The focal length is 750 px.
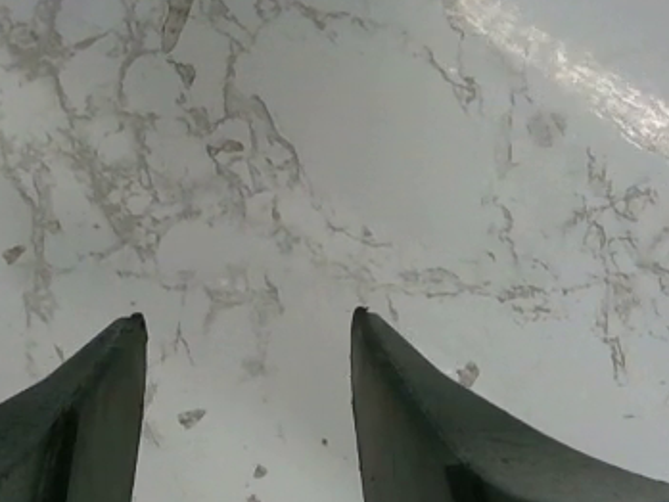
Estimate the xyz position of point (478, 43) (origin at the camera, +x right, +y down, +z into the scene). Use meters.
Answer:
(0.049, -0.072, 0.264)

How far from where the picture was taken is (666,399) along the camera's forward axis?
0.29m

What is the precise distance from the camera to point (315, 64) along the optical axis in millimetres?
262

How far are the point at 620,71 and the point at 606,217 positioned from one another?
5.1cm

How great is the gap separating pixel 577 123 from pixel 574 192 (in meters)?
0.02

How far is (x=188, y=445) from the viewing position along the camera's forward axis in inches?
11.16

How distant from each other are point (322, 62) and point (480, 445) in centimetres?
19.7

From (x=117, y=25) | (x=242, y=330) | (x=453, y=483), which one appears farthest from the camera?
(x=242, y=330)

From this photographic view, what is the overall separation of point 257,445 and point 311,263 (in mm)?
73

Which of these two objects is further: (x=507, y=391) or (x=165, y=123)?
(x=507, y=391)

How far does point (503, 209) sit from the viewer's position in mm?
275

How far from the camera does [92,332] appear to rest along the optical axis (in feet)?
0.90

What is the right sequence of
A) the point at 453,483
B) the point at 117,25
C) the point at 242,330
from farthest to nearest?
the point at 242,330 → the point at 117,25 → the point at 453,483

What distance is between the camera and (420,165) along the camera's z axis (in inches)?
10.64

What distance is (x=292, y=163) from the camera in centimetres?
26.7

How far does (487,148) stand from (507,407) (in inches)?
3.78

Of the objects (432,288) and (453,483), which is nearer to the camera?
(453,483)

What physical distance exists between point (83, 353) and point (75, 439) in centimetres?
3.1

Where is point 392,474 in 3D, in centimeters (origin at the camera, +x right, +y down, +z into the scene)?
(0.8, 3.2, 10.8)

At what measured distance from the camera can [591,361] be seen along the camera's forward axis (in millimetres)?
286

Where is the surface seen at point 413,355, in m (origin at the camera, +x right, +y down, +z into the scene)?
(0.012, 0.016, 0.121)

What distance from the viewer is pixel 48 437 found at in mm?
85

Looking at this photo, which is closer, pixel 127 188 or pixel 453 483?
pixel 453 483
